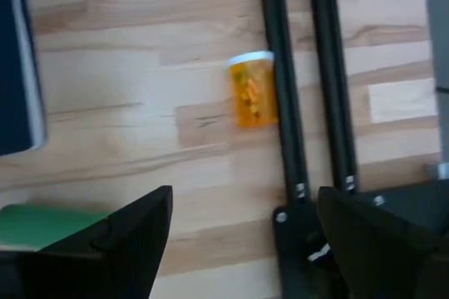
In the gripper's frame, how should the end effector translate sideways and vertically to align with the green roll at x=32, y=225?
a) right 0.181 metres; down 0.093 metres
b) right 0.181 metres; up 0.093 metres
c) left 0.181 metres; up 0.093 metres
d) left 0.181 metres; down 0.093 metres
d
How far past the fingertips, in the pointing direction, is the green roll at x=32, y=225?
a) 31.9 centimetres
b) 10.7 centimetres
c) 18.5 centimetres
b
